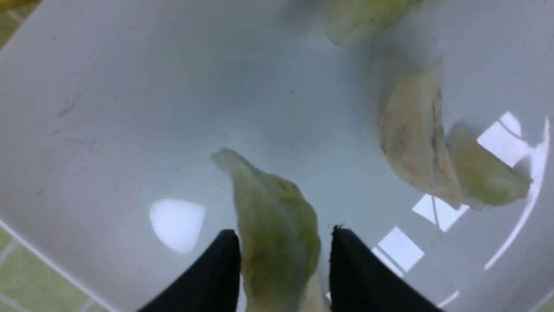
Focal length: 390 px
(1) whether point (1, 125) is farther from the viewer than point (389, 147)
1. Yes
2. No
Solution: 2.
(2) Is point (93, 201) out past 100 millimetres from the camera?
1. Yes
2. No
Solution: 1.
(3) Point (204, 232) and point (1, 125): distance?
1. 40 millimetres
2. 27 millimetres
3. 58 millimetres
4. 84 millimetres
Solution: 4.
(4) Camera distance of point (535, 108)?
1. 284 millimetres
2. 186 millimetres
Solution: 2.
